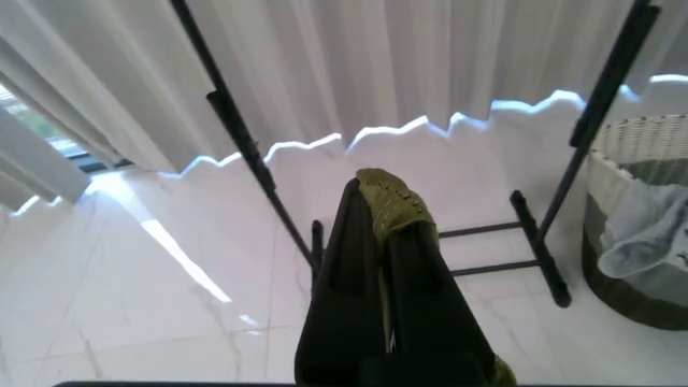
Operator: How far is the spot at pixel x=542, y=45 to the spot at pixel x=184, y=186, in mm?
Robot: 1553mm.
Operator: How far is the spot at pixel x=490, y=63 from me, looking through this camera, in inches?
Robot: 50.1in.
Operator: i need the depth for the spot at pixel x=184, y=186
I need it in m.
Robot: 1.552m.
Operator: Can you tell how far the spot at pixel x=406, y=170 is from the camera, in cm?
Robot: 139.7cm.
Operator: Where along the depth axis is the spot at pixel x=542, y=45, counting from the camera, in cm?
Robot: 126.2cm.
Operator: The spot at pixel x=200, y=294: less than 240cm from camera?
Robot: Yep.
